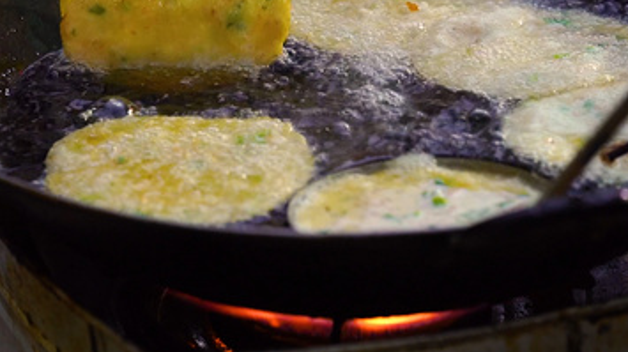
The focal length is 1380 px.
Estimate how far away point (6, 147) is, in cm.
77.5
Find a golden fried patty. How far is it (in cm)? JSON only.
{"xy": [181, 167], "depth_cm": 73.8}
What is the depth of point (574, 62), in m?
0.839
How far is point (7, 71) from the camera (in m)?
0.855
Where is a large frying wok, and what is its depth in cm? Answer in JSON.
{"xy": [285, 259], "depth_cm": 61.4}
